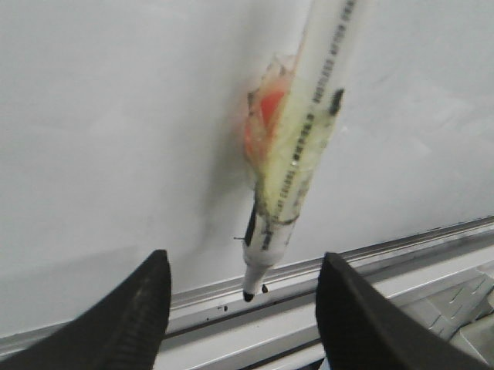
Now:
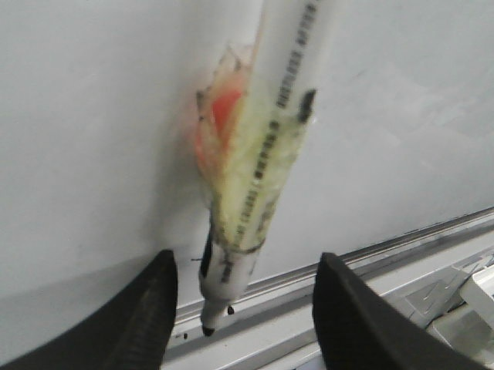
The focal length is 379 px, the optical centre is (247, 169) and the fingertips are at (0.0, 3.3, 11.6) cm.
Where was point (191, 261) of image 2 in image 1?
[233, 239]
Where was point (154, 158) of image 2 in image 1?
[212, 146]
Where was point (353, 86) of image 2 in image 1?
[380, 91]
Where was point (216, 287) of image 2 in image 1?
[257, 254]
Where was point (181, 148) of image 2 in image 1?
[233, 139]
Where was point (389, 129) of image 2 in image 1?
[413, 131]
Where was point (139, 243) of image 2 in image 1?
[195, 219]
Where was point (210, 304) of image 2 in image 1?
[252, 269]
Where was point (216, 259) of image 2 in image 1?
[259, 229]
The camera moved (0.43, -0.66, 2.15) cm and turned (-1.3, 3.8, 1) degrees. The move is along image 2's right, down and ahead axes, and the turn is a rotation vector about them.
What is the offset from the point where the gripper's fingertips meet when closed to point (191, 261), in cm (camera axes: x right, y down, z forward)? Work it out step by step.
In image 1: (233, 239)
Lens distortion: small
Corrected for the turn = (233, 239) rotated by (1.3, -3.8, -1) degrees = (209, 231)
Parallax in y = 231 - 261 = -30 px
Pixels from centre = 231 - 169 = 62 px
Depth = (focal length * move down - pixels from centre * move ahead) / parallax = (379 * (-0.66) - 62 * 2.15) / (-30) = (-250.14 - 133.3) / (-30) = -383.44 / (-30) = 12.8 cm
Right of the camera = (x - centre x) * depth / focal length = (191 - 247) * 12.8 / 379 = -1.9 cm
Down from the camera = (y - centre y) * depth / focal length = (261 - 169) * 12.8 / 379 = 3.1 cm
Offset = (right, down, depth) - fingertips = (-1.9, 3.1, 12.8) - (0.0, 3.3, 11.6) = (-1.9, -0.2, 1.2) cm
Would the fingertips close on that exact spot? maybe
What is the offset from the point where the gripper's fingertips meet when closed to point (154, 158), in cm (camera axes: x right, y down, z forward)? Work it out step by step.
In image 1: (212, 146)
Lens distortion: small
Corrected for the turn = (212, 146) rotated by (1.3, -3.8, -1) degrees = (186, 138)
Parallax in x = 186 - 154 = 32 px
Pixels from centre = 186 - 247 = -61 px
Depth = (focal length * move right - pixels from centre * move ahead) / parallax = (379 * 0.43 - (-61) * 2.15) / 32 = (162.97 - (-131.15)) / 32 = 294.12 / 32 = 9.2 cm
Right of the camera = (x - centre x) * depth / focal length = (154 - 247) * 9.2 / 379 = -2.3 cm
Down from the camera = (y - centre y) * depth / focal length = (158 - 169) * 9.2 / 379 = -0.3 cm
Offset = (right, down, depth) - fingertips = (-2.3, -0.3, 9.2) - (0.0, 3.3, 11.6) = (-2.3, -3.6, -2.4) cm
Would the fingertips close on that exact spot? no
